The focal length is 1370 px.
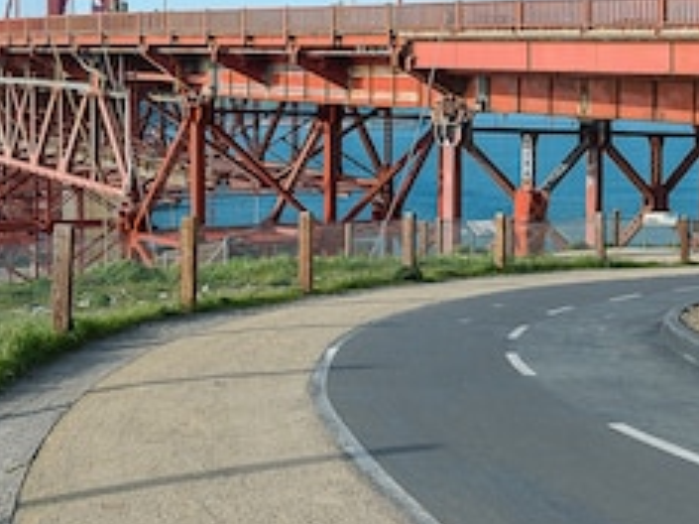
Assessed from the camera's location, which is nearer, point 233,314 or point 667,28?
point 233,314

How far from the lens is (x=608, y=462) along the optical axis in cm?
890

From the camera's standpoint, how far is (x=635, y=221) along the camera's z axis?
38812mm

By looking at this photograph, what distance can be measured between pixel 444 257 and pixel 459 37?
25.4ft

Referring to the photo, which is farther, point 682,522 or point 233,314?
point 233,314

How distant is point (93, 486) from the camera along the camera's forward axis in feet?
28.1

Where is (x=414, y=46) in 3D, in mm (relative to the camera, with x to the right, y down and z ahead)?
(1689, -5580, 35272)

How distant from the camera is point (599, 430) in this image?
10.0 m

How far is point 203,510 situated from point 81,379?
5.56 metres

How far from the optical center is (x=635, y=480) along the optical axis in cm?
836

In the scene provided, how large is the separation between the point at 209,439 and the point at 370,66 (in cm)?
3068

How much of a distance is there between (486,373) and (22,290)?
17.6 metres

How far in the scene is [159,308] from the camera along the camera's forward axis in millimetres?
18866

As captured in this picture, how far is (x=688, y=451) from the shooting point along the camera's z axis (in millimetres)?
9191

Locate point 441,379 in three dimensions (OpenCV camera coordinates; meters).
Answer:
(0.85, 1.07, 12.68)

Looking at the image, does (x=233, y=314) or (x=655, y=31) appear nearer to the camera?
(x=233, y=314)

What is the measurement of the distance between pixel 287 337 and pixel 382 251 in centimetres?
1277

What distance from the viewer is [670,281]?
24.7 m

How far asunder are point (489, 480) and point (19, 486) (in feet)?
9.31

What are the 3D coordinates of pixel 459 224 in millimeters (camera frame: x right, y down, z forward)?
(2559, -863, 31786)

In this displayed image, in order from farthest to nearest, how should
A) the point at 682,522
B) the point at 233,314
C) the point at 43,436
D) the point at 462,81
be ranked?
the point at 462,81 → the point at 233,314 → the point at 43,436 → the point at 682,522

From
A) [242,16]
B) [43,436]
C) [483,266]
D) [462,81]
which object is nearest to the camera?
[43,436]

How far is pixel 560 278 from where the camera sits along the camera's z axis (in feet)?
86.1
